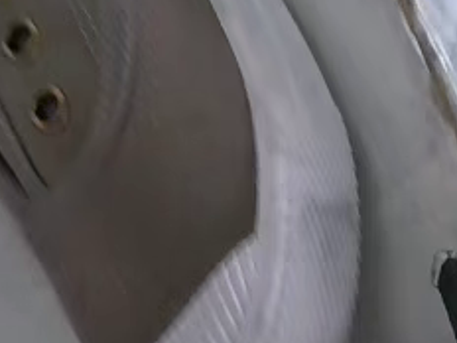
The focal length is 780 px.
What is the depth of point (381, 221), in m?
0.13
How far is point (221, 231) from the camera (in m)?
0.12
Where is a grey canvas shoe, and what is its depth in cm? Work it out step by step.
Location: (107, 32)
Edges: (1, 184), (302, 42)
Size in the image = √((302 − 1)² + (184 − 42)²) = 333 px
Actual size ≈ 6.1 cm
Depth = focal length × actual size ÷ size in the image = 780 × 6.1 ÷ 333 = 14.3 cm
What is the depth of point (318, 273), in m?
0.12
